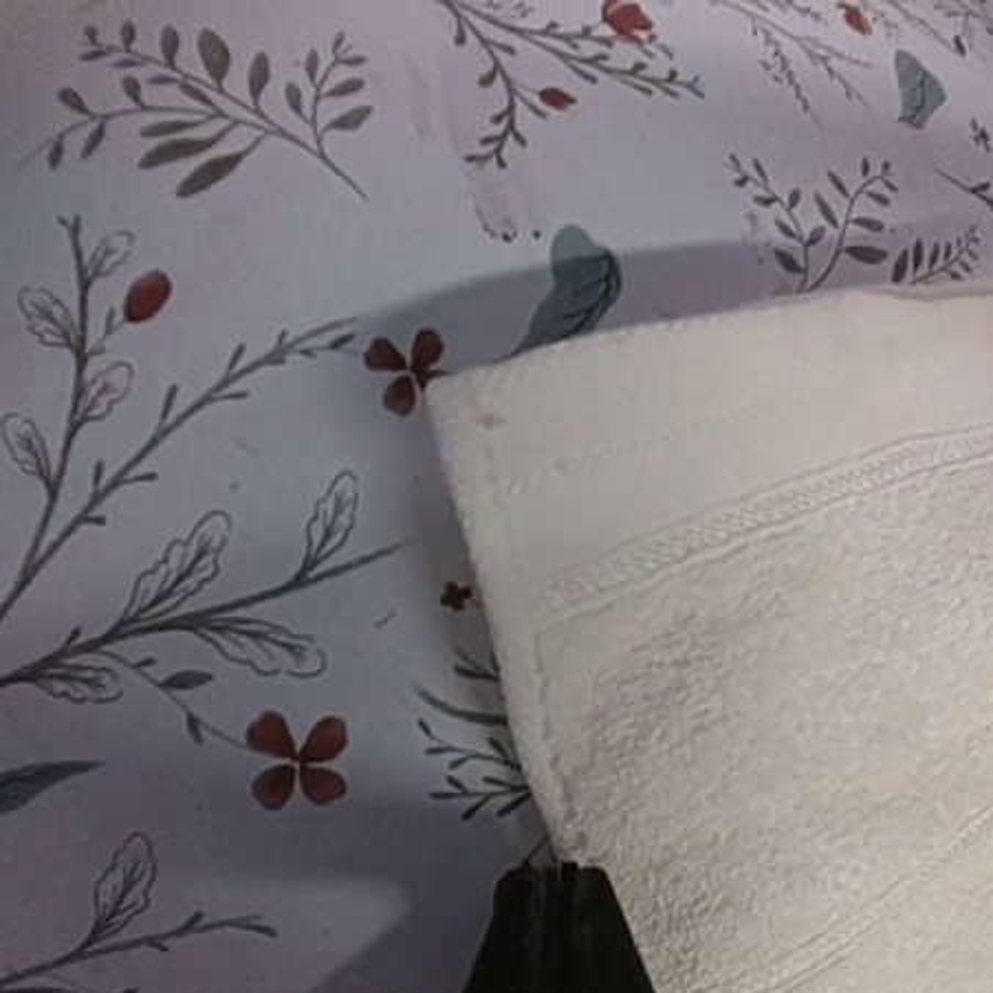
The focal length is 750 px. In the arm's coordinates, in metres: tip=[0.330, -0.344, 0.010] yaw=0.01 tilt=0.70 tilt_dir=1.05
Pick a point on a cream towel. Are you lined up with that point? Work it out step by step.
Cream towel: at (756, 529)
Where the gripper would land, going straight down: (542, 884)
Gap right in the picture ≈ 0.029 m
Gap up in the picture ≈ 0.051 m
Picture right, in the arm's axes = (cos(yaw), sin(yaw)) = (cos(0.01), sin(0.01)) = (1.000, 0.010)
Picture up, in the arm's axes = (-sin(yaw), cos(yaw)) = (-0.010, 1.000)
Move = gap right × picture right + gap up × picture up = 0.029 × (1.000, 0.010) + 0.051 × (-0.010, 1.000) = (0.028, 0.051) m
Target = tip + move = (0.330, -0.344) + (0.028, 0.051) = (0.358, -0.293) m
Length of the move = √(0.028² + 0.051²) = 0.058 m
Lined up (within 0.02 m)? 0.058 ≥ 0.02, so no
